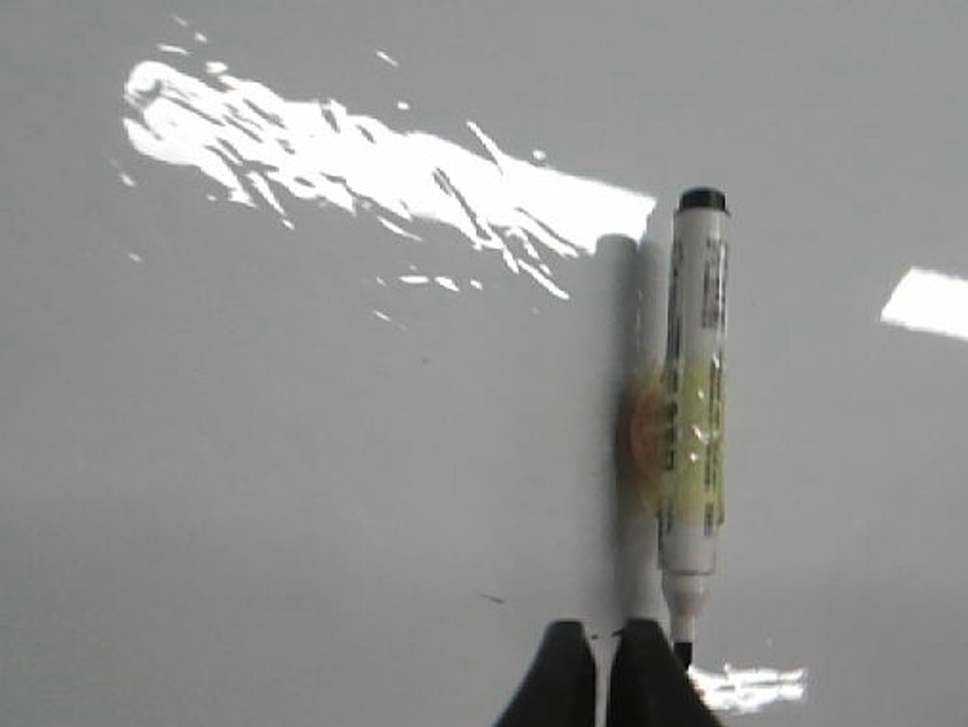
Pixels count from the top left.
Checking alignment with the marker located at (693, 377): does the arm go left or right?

Right!

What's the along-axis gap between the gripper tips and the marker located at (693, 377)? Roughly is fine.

Roughly 0.14 metres.

